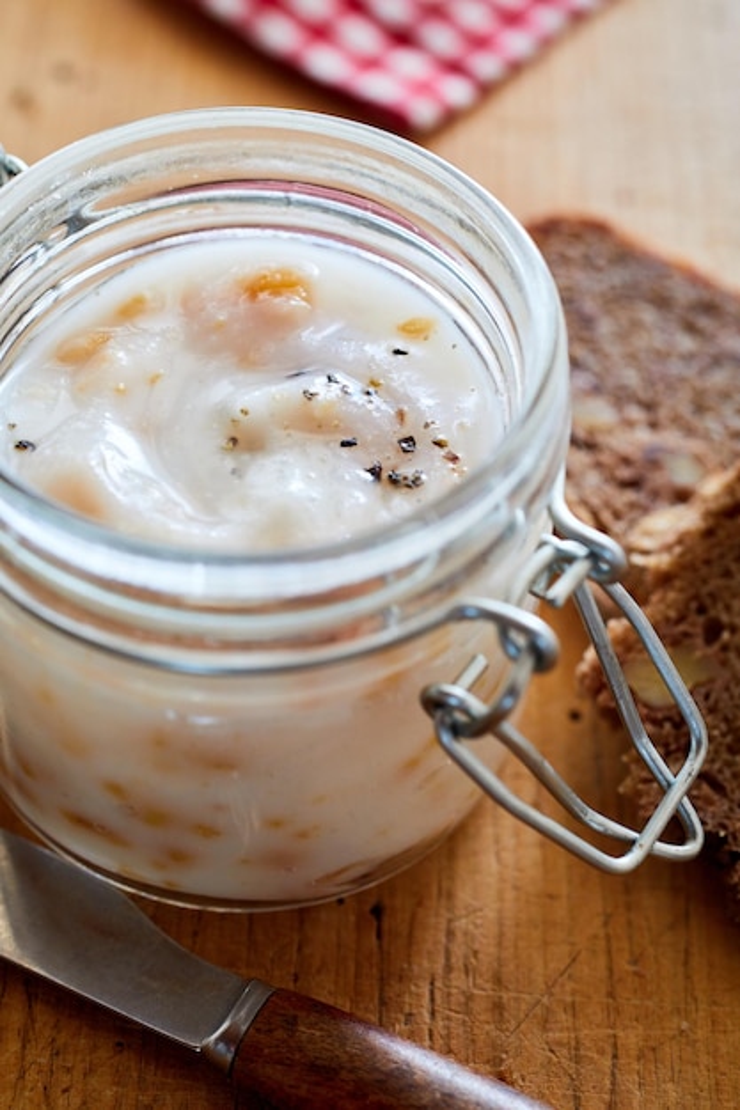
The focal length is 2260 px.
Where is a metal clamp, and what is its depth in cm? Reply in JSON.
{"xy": [536, 655], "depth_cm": 30.2}
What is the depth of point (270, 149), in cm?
36.0
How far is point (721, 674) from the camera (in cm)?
39.1
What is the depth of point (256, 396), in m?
0.337
